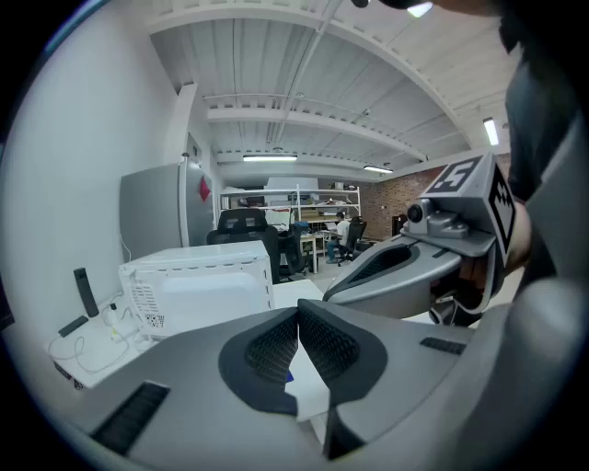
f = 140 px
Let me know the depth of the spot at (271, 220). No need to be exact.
~154 centimetres
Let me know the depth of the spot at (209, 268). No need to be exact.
~29 centimetres
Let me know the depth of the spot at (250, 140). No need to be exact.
~259 centimetres
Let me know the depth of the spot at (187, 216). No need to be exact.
~65 centimetres
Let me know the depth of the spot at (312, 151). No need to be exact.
~340 centimetres
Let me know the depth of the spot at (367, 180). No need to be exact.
~457 centimetres
